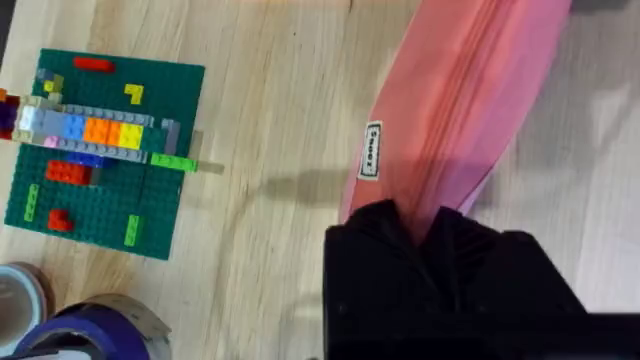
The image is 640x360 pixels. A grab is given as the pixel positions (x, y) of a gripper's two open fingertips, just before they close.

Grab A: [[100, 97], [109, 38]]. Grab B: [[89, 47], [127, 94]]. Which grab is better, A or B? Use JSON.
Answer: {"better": "A", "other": "slips"}

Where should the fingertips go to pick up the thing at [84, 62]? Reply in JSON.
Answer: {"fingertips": [[97, 85], [102, 50]]}

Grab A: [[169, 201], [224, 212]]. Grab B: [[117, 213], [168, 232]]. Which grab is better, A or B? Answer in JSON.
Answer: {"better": "B", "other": "misses"}

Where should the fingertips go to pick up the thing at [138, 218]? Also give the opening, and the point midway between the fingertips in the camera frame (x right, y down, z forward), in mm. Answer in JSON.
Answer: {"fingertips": [[124, 225], [156, 233]], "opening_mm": 30, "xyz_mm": [-143, 37, 296]}

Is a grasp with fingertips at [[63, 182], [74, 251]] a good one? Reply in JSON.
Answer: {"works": false, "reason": "blocked"}

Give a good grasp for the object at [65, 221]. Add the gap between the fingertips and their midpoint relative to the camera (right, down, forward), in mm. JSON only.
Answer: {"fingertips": [[46, 212], [89, 228]], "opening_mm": 45, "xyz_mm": [-211, 31, 308]}

